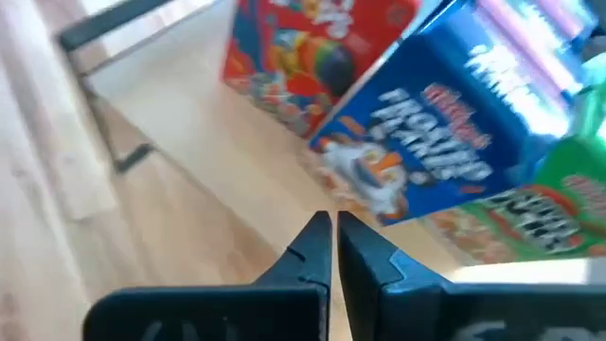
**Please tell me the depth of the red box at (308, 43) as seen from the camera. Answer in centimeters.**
~15.1 centimeters

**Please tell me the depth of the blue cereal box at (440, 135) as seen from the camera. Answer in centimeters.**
~12.8 centimeters

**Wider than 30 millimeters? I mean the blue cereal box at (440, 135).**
yes

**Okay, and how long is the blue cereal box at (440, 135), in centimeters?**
~10.9 centimeters

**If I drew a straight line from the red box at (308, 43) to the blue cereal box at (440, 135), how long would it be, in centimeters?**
~7.7 centimeters

